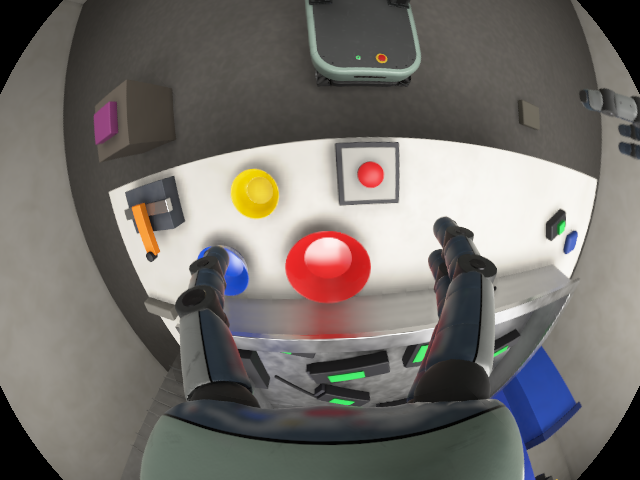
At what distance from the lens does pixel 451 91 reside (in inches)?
32.82

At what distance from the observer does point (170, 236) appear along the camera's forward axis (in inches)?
18.93

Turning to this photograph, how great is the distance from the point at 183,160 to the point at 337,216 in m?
1.174

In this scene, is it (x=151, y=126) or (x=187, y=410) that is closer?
(x=187, y=410)

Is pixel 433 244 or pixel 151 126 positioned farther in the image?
pixel 151 126

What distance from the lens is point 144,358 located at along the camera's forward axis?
2.026 metres

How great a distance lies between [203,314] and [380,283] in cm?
49.3

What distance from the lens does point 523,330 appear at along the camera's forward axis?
1.933ft

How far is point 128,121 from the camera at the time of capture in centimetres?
60.3

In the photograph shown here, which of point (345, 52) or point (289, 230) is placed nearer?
point (289, 230)

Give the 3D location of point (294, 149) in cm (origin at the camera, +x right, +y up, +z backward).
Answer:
(-5.0, 17.7, -38.7)

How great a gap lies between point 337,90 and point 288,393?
58.30 inches

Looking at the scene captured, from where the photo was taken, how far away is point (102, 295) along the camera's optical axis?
5.143 feet

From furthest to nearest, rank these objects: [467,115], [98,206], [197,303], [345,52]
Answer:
[98,206] > [467,115] > [345,52] > [197,303]

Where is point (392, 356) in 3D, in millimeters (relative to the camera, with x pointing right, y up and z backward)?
(246, -396, -616)

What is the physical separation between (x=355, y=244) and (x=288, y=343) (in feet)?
0.819

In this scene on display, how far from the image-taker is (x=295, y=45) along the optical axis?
2.572 feet

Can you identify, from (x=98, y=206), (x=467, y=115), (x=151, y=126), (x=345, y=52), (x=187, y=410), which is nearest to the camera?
(x=187, y=410)

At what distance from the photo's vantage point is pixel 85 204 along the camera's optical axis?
1194 millimetres

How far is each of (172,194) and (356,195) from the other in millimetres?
416

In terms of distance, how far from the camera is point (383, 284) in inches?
20.25

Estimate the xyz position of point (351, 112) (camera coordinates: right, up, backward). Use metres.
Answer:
(0.162, 0.657, -0.948)

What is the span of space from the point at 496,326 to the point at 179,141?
6.144 ft
